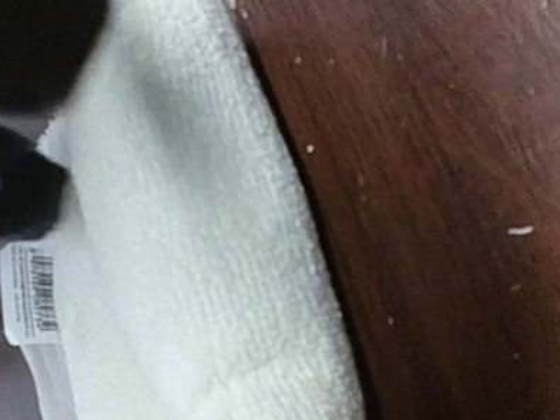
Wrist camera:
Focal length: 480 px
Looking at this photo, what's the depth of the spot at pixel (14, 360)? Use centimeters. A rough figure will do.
It's about 25 cm away.
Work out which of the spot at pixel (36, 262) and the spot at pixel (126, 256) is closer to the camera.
The spot at pixel (126, 256) is in front.
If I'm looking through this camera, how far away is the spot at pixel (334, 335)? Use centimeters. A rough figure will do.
Maybe 8 cm.
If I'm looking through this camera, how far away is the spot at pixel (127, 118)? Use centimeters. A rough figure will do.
8 cm from the camera.
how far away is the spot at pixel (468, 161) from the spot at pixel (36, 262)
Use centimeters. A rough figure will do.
Straight line: 15 cm.
